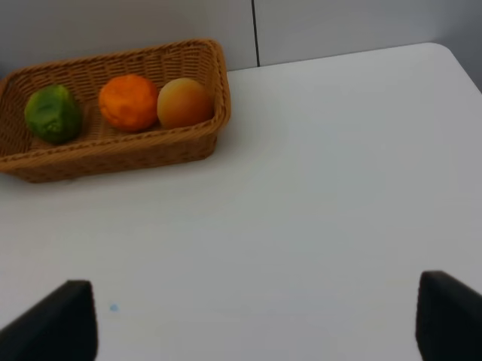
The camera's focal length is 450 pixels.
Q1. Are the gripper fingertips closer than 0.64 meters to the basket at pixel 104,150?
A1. yes

